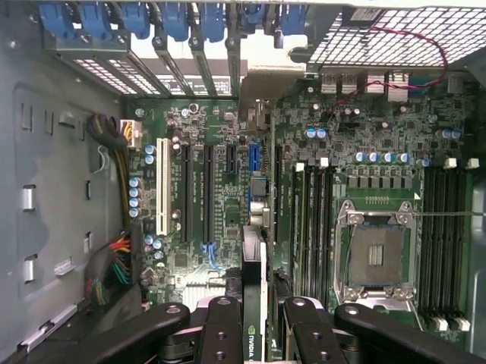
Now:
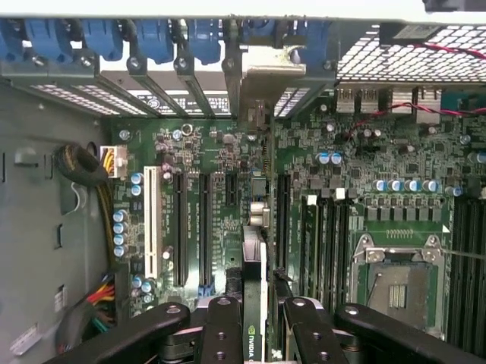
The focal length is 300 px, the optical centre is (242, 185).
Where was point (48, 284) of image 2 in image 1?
[78, 229]
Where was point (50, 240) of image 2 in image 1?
[81, 192]
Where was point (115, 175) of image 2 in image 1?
[132, 144]
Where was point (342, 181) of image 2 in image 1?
[327, 154]
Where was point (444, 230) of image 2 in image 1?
[416, 198]
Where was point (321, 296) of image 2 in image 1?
[309, 254]
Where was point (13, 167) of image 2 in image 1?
[58, 126]
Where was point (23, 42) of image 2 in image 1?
[74, 25]
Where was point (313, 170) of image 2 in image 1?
[302, 144]
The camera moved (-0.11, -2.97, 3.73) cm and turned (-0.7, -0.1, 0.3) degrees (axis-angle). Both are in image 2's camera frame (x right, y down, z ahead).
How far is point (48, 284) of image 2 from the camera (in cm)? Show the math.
In image 1: (78, 229)
Lens distortion: small
With the camera's turn undone = (78, 229) rotated by (0.7, 0.1, -0.3) degrees = (79, 226)
Parallax in y = 226 − 284 = -58 px
Pixels from centre = 226 − 185 = 41 px
Depth = (focal length × move down − pixels from centre × move ahead) / parallax = (300 × (-2.97) − 41 × 3.73) / (-58) = (-891 − 152.93) / (-58) = -1043.93 / (-58) = 18.0 cm
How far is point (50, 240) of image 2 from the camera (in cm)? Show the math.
In image 1: (81, 192)
Lens distortion: small
With the camera's turn undone = (81, 192) rotated by (0.7, 0.1, -0.3) degrees = (82, 189)
Parallax in y = 189 − 240 = -51 px
Pixels from centre = 189 − 185 = 4 px
Depth = (focal length × move down − pixels from centre × move ahead) / parallax = (300 × (-2.97) − 4 × 3.73) / (-51) = (-891 − 14.92) / (-51) = -905.92 / (-51) = 17.8 cm
